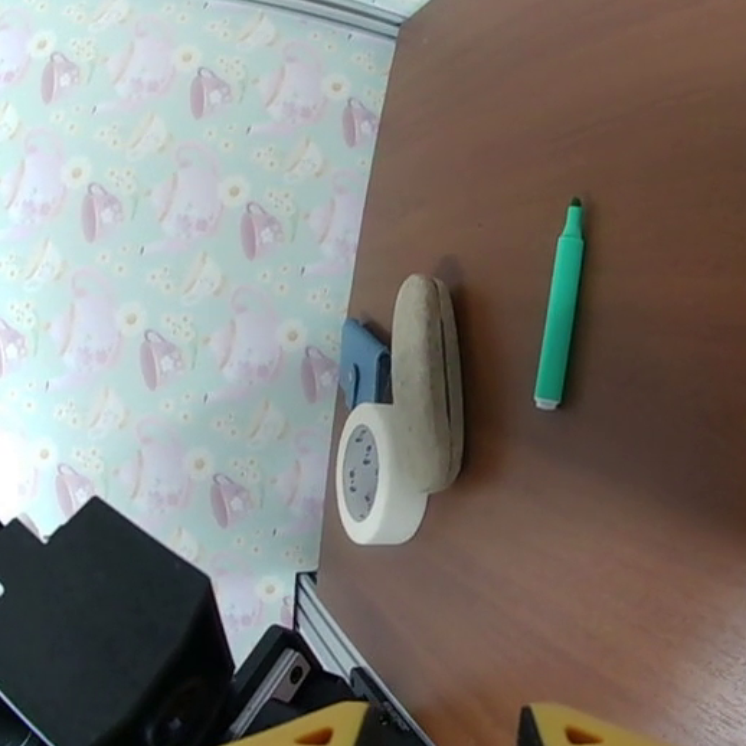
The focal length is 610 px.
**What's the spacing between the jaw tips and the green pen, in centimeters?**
27.0

